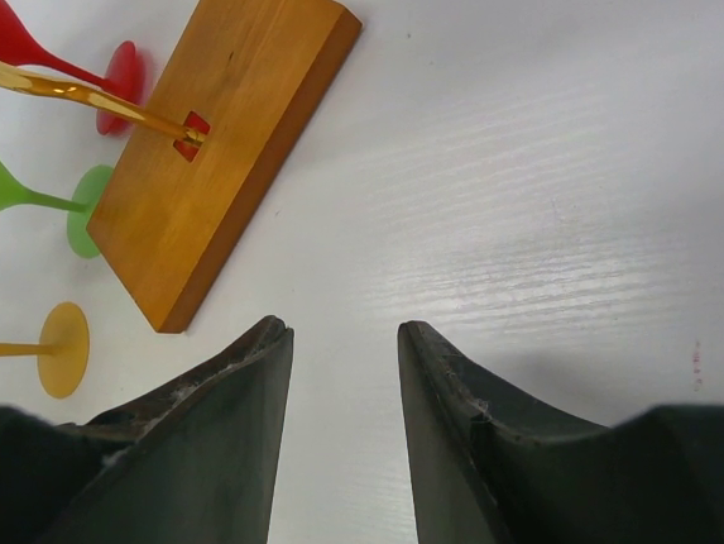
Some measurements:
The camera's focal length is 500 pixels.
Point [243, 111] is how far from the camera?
about 28.2 cm
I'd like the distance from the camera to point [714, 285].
about 17.2 cm
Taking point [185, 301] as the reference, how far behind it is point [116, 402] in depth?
about 4.5 cm
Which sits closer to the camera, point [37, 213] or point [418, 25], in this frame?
point [418, 25]
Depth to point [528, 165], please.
about 21.2 cm
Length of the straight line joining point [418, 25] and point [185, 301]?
about 20.2 cm
